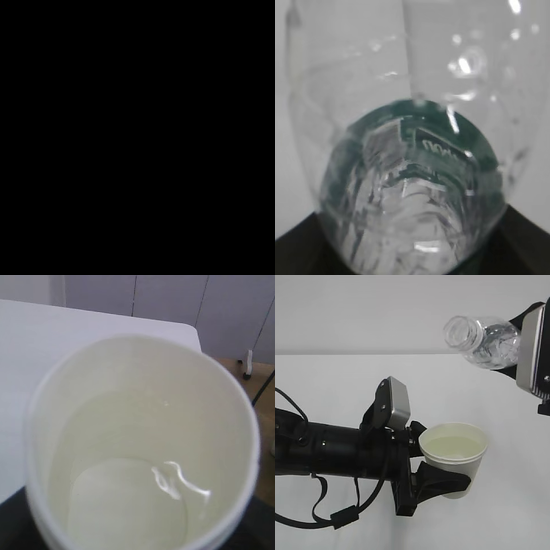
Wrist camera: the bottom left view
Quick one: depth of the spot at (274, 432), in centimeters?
154.2 cm.
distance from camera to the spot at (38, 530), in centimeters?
7.7 cm.
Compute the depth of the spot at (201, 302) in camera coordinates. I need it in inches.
67.1 in.
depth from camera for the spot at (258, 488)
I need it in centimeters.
126.0 cm.
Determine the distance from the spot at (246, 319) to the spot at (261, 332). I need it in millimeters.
145 mm.
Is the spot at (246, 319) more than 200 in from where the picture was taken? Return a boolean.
False
